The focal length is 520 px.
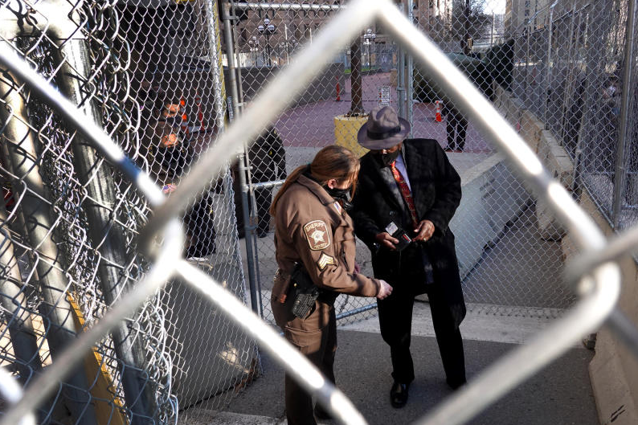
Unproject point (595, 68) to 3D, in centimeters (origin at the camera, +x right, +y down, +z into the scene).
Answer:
(304, -158, 565)

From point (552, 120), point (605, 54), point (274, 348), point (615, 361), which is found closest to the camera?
point (274, 348)

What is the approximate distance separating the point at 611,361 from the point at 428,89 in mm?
4981

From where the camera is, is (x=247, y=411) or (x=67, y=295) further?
(x=247, y=411)

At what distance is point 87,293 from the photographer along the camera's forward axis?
81.7 inches

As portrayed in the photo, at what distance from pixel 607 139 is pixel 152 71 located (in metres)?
4.62

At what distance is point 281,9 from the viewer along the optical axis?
13.3 ft

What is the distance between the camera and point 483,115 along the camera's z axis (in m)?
0.61

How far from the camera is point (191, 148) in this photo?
565 centimetres

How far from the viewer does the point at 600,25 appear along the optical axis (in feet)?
17.7

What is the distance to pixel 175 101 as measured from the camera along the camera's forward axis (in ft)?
18.5

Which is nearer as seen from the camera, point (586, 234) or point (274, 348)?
point (586, 234)

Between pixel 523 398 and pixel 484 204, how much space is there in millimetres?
3172

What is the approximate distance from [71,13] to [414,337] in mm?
3709

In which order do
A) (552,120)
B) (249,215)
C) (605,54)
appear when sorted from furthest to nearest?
(552,120) > (605,54) > (249,215)

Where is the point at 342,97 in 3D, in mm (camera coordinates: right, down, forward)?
(904, -4322, 19731)

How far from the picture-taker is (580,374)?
12.2 ft

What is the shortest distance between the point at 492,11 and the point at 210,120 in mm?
2585

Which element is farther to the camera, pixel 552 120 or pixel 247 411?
pixel 552 120

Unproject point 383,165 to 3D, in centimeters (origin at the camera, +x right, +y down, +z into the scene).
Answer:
(43, -31, 347)

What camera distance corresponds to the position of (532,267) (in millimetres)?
5893

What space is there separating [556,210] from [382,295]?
8.01 feet

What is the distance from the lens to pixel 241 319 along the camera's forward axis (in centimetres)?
78
